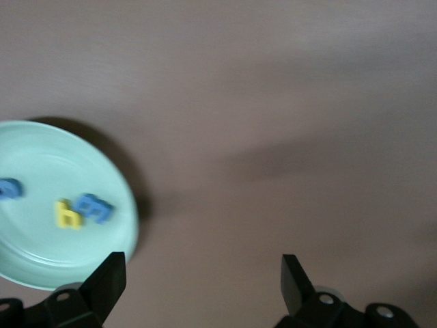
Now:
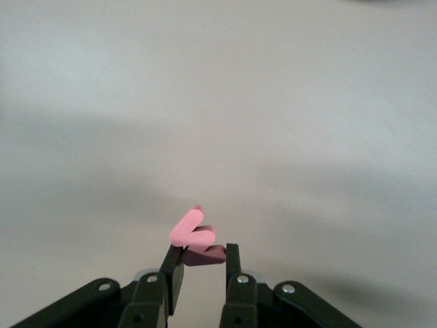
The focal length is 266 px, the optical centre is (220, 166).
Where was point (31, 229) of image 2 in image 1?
[231, 276]
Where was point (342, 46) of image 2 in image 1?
out of view
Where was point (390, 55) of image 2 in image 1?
out of view
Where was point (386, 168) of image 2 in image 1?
out of view
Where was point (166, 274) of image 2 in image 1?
on the gripper
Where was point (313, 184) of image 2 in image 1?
out of view
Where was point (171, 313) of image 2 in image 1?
on the gripper
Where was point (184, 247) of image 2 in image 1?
on the gripper
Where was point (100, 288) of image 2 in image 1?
on the gripper
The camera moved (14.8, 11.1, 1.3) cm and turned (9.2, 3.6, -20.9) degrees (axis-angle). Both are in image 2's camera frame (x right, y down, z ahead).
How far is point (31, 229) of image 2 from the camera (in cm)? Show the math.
Same point in image 1: (231, 276)
Lens distortion: small
Without the rotation = (231, 276) rotated by (-9.2, -3.6, 20.9) degrees = (163, 323)
Shift in x = 163 - 31 = 132 px
Pixels from centre = 163 - 220 = -57 px
Depth = (focal length * move right - pixels from centre * move ahead) / shift = (266 * 14.8 - (-57) * 1.3) / 132 = (3936.8 - (-74.1)) / 132 = 4010.9 / 132 = 30.4 cm
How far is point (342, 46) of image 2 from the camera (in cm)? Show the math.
Same point in image 1: out of view, so can't triangulate
Depth by eye: about 26.3 cm
